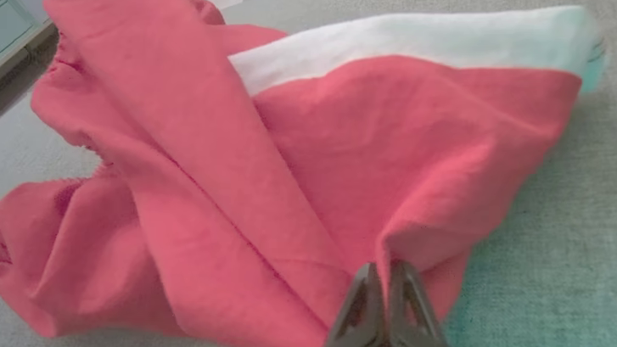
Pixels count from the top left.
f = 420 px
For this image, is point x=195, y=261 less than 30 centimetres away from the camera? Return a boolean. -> True
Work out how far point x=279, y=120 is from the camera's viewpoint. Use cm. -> Point x=279, y=120 sits about 14.2 centimetres away.
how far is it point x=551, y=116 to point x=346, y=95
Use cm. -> Roughly 6.2 centimetres.
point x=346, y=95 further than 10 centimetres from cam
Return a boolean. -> True
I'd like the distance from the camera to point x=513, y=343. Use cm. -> The depth is 10.2 centimetres.
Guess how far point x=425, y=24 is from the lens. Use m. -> 0.139 metres from the camera.
